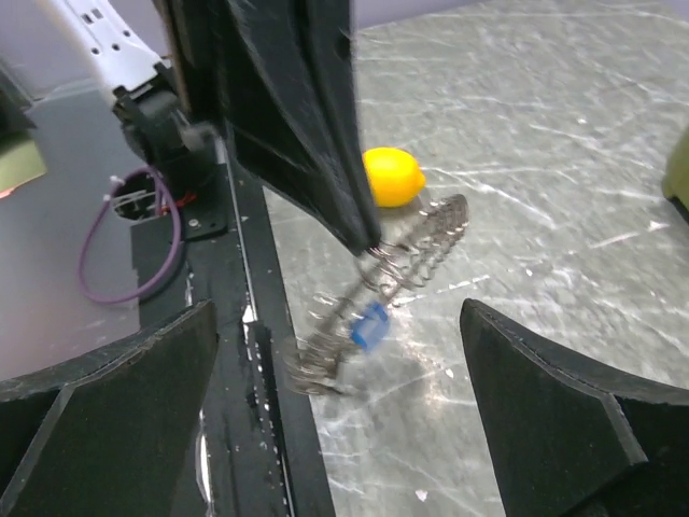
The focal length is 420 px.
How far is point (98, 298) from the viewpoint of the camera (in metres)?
0.46

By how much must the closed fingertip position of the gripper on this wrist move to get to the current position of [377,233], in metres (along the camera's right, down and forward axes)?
(0.016, -0.028, 0.030)

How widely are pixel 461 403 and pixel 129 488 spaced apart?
1.108ft

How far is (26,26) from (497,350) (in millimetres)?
796

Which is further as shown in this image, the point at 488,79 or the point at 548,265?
the point at 488,79

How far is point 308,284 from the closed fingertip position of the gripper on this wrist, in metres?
0.31

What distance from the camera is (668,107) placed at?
56.5cm

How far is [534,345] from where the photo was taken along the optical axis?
0.326ft

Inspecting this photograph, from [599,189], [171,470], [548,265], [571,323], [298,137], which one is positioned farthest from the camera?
[599,189]

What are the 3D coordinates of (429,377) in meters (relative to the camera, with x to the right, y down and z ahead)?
(0.072, 0.114, 0.399)

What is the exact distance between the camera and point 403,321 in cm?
43.0

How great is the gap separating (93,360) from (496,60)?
69.7 cm

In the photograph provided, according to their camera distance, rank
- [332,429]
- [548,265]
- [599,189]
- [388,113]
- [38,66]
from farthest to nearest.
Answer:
[38,66], [388,113], [599,189], [548,265], [332,429]

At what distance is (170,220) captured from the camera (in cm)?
51.2

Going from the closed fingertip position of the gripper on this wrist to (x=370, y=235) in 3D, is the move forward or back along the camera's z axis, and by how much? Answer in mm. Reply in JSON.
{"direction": "forward", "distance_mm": 29}

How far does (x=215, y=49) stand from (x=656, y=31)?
0.77 m

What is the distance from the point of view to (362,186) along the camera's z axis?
17.2 centimetres

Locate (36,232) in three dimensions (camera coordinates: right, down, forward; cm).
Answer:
(-39.6, -3.1, 52.4)

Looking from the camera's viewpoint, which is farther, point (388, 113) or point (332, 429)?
point (388, 113)

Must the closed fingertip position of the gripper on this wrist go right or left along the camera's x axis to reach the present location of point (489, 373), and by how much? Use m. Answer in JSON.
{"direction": "right", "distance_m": 0.044}

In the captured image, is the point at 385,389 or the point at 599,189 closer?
the point at 385,389

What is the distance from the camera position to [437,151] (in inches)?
21.70

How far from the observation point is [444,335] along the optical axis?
419 millimetres

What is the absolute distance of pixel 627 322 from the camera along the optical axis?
1.352ft

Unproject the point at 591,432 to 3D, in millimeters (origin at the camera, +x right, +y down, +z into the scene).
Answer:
(39, 28, 68)

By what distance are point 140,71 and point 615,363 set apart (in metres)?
0.53

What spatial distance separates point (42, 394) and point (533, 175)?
1.777ft
